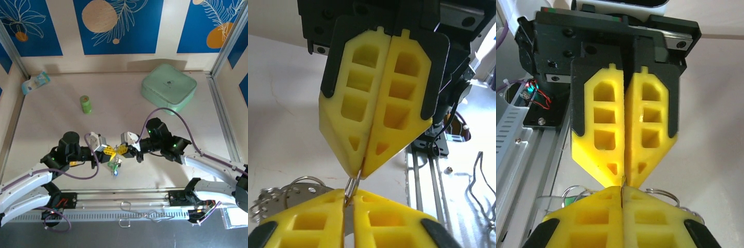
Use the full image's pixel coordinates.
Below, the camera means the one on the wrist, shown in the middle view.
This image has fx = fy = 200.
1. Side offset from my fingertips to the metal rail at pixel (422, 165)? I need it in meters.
0.131 m to the right
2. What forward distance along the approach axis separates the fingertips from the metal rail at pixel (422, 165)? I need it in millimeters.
217 mm
